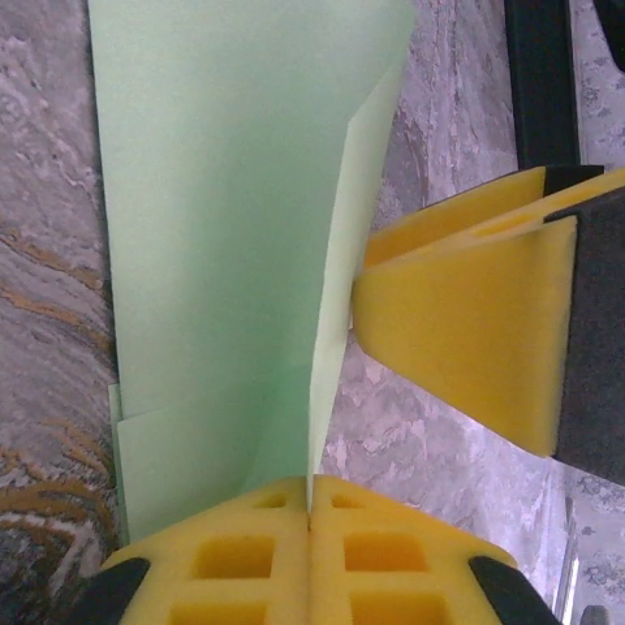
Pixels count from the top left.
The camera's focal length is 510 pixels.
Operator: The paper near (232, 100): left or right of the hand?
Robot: left
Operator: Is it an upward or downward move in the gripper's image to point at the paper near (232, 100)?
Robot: up
